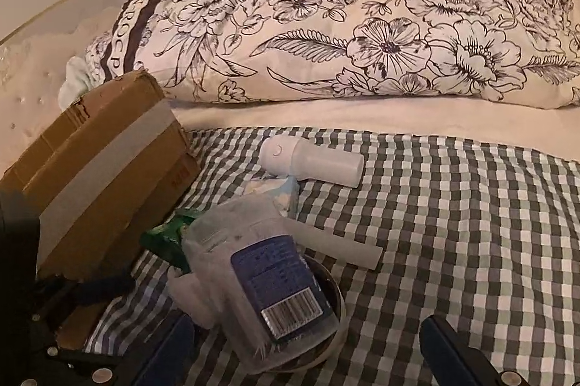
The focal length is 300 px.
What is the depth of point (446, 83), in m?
0.311
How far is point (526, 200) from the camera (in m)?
0.204
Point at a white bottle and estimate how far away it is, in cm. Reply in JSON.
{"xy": [284, 154], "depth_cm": 27.1}
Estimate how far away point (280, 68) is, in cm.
35.9
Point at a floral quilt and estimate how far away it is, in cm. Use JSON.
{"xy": [344, 10], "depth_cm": 31.3}
